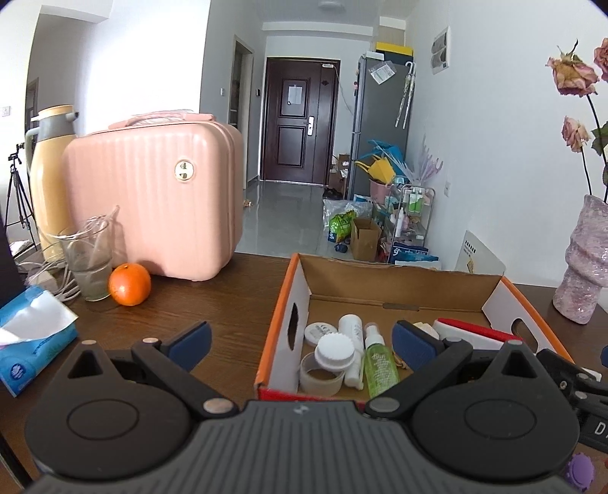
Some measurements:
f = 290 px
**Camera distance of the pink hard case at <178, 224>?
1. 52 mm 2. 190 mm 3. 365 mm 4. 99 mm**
3

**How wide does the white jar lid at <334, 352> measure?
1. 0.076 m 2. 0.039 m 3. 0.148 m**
2

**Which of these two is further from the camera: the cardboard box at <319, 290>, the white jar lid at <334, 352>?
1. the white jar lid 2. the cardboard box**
2

